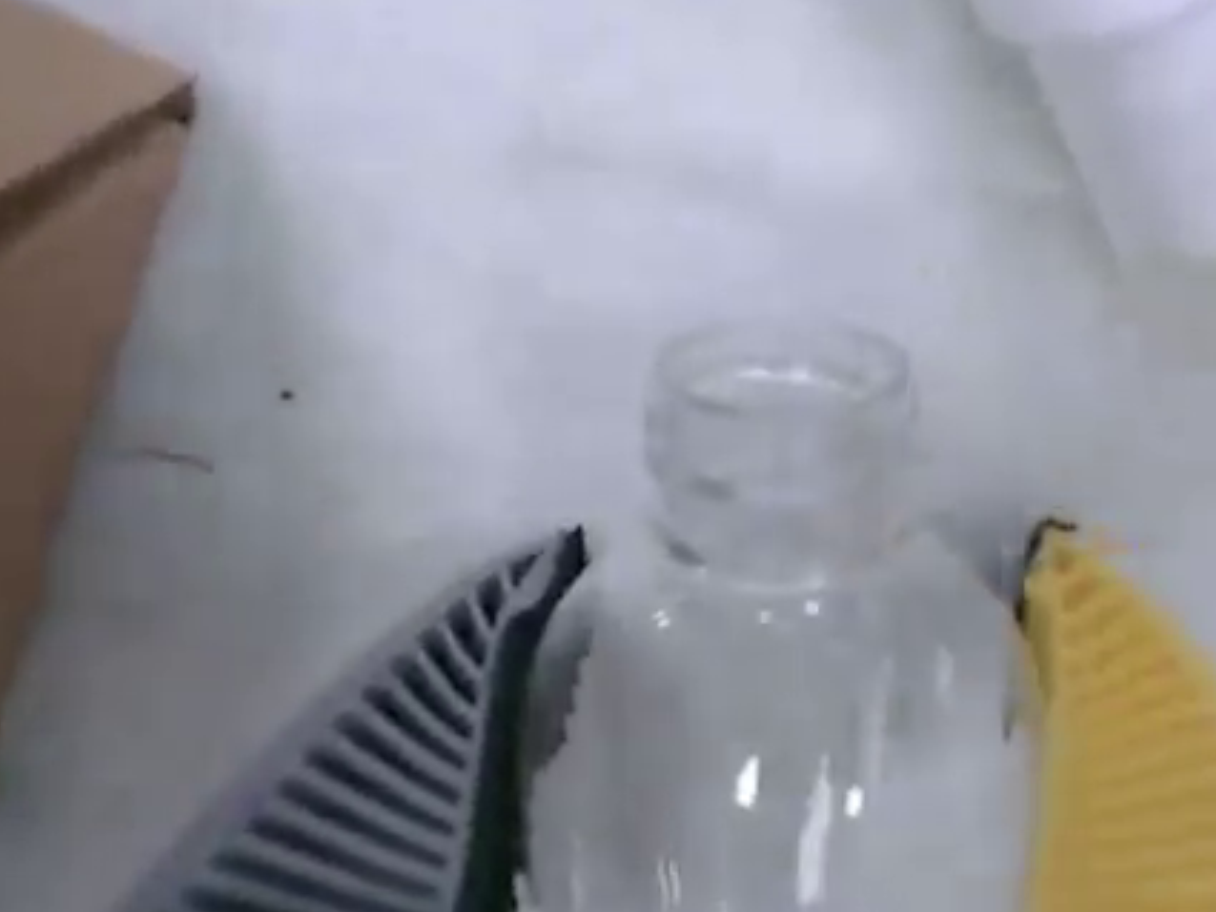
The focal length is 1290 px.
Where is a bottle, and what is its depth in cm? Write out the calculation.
Pixel: (779, 807)
Edges: (539, 691), (1022, 691)
Apparent size = 1022 - 539 = 483 px
True size: about 4.1 cm
Distance from the camera = focal length * true size / apparent size = 1290 * 4.1 / 483 = 11.0 cm
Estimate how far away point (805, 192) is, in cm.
12.8
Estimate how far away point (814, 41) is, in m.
0.12
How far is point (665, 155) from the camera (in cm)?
12.6
